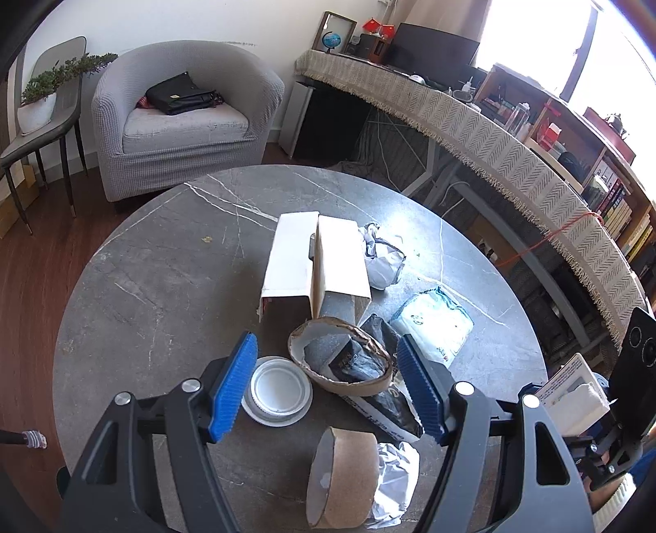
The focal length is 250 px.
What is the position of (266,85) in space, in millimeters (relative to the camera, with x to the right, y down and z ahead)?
(-209, -657, 695)

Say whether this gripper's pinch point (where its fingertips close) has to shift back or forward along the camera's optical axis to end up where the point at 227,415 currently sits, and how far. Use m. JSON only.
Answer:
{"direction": "back", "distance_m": 0.059}

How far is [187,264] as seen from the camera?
163mm

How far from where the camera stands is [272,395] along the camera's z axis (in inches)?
4.62

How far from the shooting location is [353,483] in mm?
73

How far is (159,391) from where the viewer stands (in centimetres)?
10.4

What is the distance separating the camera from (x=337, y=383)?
0.113 metres

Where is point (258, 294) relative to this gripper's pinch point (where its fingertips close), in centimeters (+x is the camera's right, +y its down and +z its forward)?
(-4.6, -1.9, 3.7)

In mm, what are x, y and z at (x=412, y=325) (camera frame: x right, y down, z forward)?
(59, 37, 162)

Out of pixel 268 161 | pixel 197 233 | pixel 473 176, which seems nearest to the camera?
pixel 197 233

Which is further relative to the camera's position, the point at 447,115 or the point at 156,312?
the point at 447,115

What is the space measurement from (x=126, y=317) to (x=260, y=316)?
0.091 metres

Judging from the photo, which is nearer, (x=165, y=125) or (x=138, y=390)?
(x=138, y=390)

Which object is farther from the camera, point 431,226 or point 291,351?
point 431,226

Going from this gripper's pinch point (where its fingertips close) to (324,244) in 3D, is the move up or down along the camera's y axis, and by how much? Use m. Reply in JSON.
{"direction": "up", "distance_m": 0.051}

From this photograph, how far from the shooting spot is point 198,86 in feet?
2.684

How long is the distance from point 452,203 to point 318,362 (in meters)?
1.125

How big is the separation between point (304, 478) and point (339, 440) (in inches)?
1.72

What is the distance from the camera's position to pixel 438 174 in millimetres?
1067

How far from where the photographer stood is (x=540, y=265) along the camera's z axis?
0.751m

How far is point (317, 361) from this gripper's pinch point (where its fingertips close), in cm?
2.4

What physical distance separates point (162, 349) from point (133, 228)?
0.369 ft

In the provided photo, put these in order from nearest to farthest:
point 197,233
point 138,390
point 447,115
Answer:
point 138,390 → point 197,233 → point 447,115

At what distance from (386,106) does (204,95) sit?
0.746 m

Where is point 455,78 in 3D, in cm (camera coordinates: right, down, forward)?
(61.7, -91.4, 81.1)

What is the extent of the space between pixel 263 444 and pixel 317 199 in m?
0.233

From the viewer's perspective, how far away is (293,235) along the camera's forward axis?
0.159 meters
